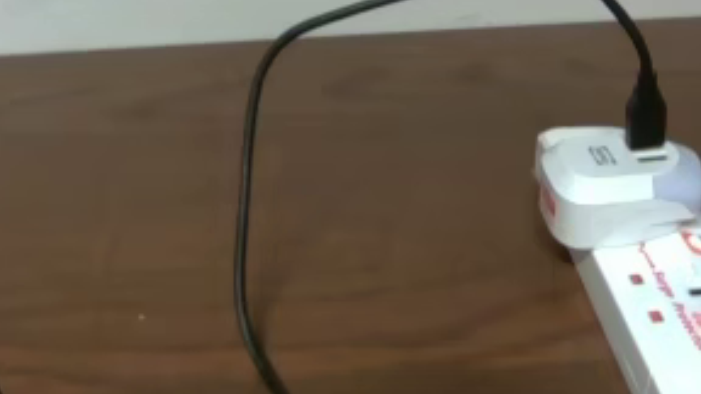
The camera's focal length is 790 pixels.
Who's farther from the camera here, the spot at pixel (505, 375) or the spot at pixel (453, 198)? the spot at pixel (453, 198)
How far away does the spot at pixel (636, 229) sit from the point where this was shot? 0.331 meters
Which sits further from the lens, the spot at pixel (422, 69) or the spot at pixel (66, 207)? the spot at pixel (422, 69)
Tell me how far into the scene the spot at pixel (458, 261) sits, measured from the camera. 0.373 meters
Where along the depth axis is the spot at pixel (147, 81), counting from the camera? 0.561 meters
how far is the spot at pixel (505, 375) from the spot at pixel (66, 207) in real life 0.255 meters
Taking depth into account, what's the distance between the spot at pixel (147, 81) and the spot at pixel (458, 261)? 0.292 meters
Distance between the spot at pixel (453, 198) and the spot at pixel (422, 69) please 0.161 meters
